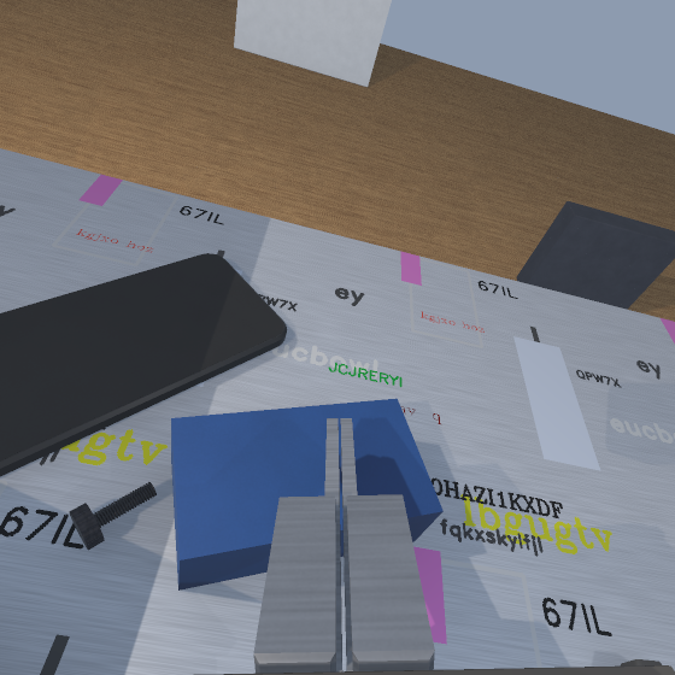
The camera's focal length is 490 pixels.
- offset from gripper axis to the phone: Left 9.5 cm / up 1.5 cm.
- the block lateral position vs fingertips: Left 2.4 cm.
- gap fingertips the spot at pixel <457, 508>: 7.5 cm.
